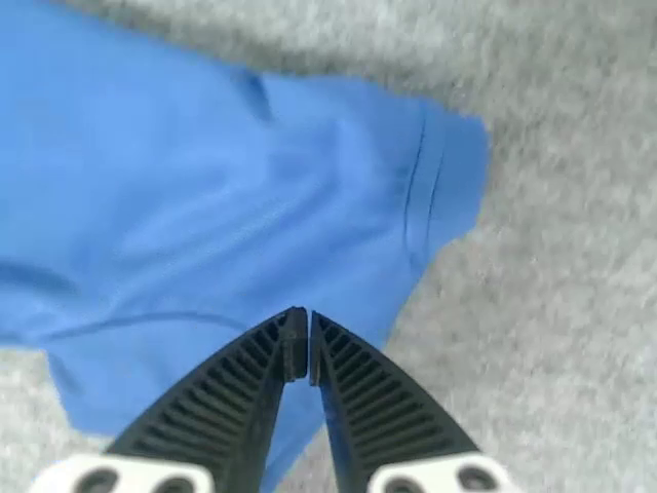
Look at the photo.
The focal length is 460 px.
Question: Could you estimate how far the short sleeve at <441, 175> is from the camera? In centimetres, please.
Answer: The depth is 18.3cm.

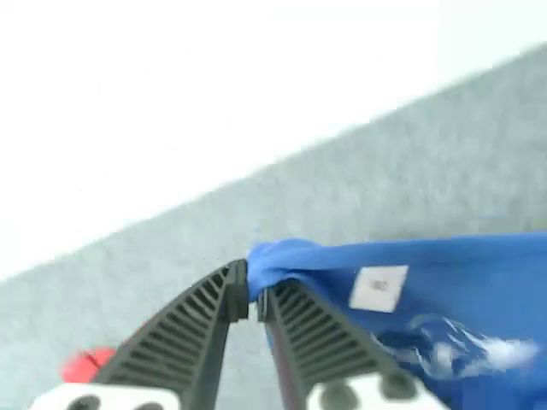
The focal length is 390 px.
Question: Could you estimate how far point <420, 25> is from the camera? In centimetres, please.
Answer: The depth is 47.0cm.

